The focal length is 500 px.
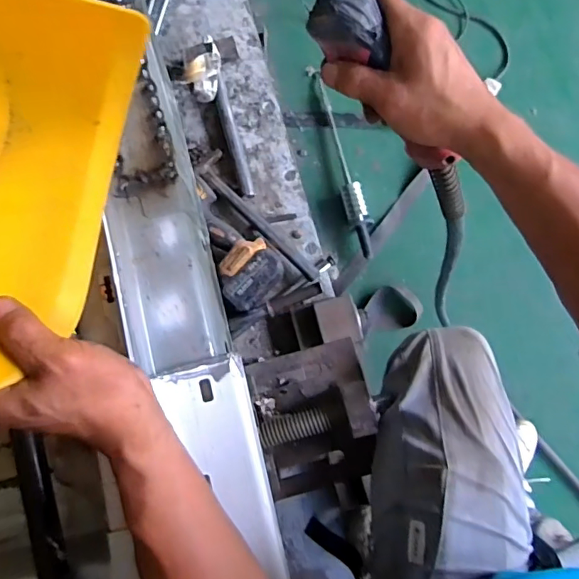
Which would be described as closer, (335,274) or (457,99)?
(457,99)

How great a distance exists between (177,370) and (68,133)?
21.0 centimetres

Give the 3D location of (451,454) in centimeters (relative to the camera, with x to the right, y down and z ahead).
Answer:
(17.0, 17.4, 52.5)

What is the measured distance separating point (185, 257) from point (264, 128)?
1.904 feet

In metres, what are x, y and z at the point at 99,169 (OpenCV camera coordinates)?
(-0.133, -0.084, 0.348)

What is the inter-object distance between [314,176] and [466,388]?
105.8 centimetres

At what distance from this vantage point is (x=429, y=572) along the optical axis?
19.95 inches

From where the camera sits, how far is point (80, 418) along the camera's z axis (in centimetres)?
30.1

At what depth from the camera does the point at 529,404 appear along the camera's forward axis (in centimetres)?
139.4

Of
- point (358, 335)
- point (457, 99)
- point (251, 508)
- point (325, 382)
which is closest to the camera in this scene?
point (457, 99)

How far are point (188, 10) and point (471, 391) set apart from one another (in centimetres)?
92.2

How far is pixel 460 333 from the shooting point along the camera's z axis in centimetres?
59.6

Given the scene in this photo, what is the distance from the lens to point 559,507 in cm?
133.3

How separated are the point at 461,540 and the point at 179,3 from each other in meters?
1.06

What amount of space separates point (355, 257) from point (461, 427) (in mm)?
915

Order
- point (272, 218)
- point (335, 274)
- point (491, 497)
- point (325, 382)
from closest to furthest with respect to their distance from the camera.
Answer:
1. point (491, 497)
2. point (325, 382)
3. point (272, 218)
4. point (335, 274)

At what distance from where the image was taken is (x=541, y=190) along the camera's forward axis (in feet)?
1.11

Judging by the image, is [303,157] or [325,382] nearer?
[325,382]

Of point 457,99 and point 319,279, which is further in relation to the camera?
point 319,279

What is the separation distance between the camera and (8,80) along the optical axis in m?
0.30

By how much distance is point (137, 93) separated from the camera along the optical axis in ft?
1.50

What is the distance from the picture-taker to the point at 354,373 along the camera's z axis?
0.64 metres

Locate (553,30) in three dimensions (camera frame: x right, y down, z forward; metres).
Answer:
(0.813, -0.798, 1.533)
